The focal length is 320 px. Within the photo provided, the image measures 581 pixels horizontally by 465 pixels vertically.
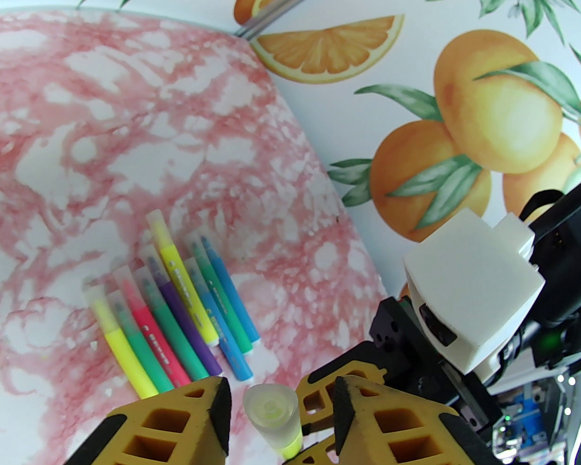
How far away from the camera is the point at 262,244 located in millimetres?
392

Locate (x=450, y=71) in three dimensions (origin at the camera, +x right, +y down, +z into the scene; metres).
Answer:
(0.321, -0.319, 0.504)

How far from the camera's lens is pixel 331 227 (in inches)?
22.51

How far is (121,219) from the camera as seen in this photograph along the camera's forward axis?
246 mm

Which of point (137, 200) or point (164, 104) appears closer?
point (137, 200)

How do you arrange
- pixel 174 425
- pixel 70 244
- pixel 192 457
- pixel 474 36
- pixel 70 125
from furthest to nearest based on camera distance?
pixel 474 36 > pixel 70 125 > pixel 70 244 > pixel 174 425 > pixel 192 457

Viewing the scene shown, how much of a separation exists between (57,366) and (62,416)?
0.04m

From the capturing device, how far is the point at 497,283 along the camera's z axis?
0.07 m

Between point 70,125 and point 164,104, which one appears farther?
point 164,104

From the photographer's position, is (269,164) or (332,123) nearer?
(269,164)

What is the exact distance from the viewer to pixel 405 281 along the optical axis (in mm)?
705

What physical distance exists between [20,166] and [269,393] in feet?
0.81

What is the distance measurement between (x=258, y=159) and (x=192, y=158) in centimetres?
13.3

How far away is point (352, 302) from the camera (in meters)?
0.53

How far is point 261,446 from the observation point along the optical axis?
0.27m

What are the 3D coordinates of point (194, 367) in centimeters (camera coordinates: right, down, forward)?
(-7.8, 11.1, 23.5)

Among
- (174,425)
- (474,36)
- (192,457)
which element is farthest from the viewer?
(474,36)

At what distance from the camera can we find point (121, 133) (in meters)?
0.27

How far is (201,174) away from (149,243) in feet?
0.39

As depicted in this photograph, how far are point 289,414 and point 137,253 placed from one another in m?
0.22

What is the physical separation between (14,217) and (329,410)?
244 mm

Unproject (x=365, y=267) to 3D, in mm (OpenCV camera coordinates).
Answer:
(152, 72, 635)

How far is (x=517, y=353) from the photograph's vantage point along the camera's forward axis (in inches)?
5.93
